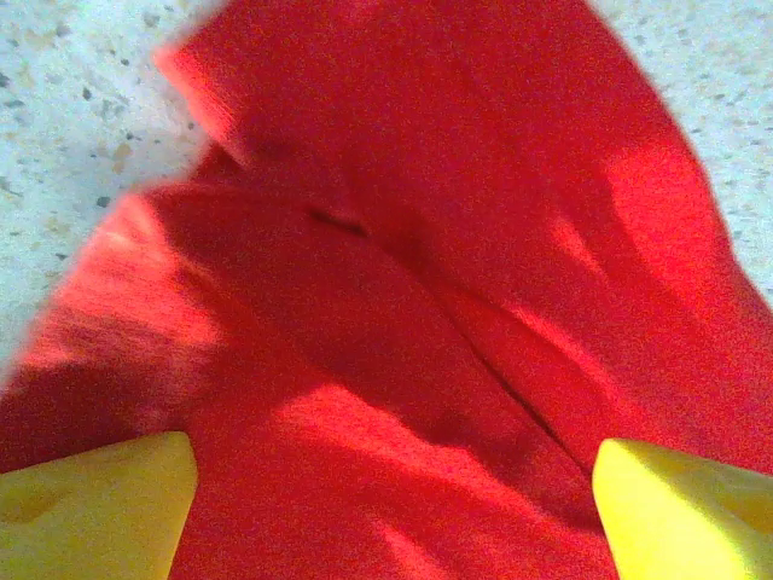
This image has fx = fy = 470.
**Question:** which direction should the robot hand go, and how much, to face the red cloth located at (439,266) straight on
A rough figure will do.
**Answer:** 11 mm to the right and 24 mm up

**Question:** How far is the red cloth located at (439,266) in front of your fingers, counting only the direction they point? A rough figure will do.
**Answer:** 42 mm

